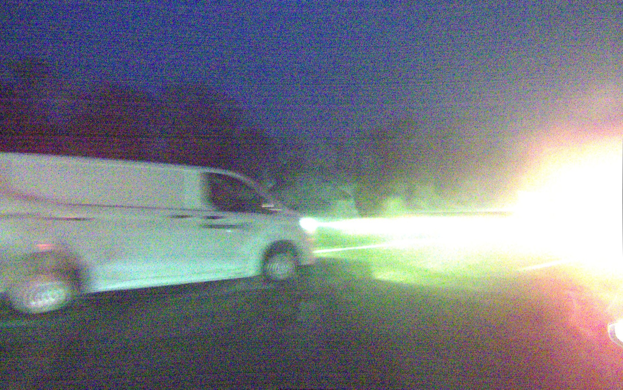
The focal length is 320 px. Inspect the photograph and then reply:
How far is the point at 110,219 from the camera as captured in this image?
13.6 ft

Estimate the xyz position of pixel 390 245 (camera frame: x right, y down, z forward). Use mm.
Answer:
(2328, 1412, 9726)

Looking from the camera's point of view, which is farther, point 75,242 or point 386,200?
point 386,200

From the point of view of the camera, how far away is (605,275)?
6.35m

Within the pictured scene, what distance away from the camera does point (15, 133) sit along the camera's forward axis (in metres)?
3.73

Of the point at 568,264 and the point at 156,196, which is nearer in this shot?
the point at 156,196

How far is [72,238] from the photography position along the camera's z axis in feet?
12.9

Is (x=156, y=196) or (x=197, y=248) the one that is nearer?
(x=156, y=196)

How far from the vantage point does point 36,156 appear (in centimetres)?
388

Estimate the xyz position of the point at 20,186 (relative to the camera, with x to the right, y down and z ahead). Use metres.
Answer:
(-3.43, -0.12, 3.73)

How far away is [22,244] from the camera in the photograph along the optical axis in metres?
3.67

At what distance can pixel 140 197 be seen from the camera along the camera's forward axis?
4333 mm

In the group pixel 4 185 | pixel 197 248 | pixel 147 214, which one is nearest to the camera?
pixel 4 185

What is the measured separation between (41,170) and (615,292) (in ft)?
28.1

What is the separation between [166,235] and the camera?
14.8 ft

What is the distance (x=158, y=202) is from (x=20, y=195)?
4.80ft

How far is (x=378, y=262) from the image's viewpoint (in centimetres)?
721

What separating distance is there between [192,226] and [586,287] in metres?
6.63

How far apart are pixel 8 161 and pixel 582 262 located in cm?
1087

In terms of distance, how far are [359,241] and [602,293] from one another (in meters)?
6.12

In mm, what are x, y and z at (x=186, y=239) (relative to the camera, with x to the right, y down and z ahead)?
(-1882, 597, 4702)

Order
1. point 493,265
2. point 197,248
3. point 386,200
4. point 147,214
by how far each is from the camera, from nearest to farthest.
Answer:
point 147,214 < point 197,248 < point 493,265 < point 386,200

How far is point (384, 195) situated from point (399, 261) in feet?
183
